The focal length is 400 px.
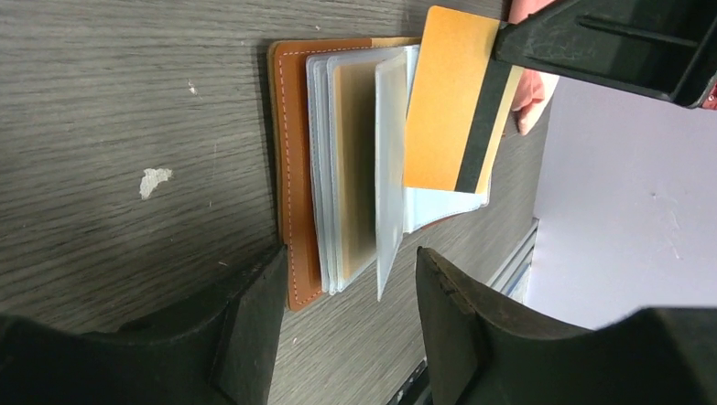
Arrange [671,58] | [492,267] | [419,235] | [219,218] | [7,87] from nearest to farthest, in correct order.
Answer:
[7,87]
[219,218]
[671,58]
[419,235]
[492,267]

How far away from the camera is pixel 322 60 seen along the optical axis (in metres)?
0.13

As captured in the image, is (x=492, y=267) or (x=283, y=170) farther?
(x=492, y=267)

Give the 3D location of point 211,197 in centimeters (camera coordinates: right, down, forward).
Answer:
(-4.5, -0.2, 12.1)

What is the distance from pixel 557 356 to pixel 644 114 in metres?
0.56

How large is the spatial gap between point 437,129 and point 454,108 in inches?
0.52

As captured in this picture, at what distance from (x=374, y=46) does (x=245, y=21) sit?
65mm

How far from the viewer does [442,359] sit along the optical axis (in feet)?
0.33

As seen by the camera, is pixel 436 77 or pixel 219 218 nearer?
pixel 219 218

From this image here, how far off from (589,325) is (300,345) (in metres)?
0.57

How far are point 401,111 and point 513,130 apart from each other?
23.6cm

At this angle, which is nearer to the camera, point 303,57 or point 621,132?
point 303,57

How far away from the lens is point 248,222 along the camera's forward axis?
0.14 meters

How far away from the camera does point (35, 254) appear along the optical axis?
8.7 cm

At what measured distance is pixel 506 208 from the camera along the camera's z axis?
0.42 m

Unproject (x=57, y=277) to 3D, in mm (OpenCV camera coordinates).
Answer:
(-71, 18, 91)

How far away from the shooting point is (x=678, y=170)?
1.568 ft

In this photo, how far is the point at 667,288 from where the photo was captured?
0.52m

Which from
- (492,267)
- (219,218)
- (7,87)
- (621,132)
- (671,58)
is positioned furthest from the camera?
(621,132)

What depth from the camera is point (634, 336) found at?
0.122ft

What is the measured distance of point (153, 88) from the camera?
10.1cm

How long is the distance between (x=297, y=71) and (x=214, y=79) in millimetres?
28

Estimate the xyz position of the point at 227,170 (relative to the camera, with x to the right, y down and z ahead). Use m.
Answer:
(-0.041, -0.010, 0.125)
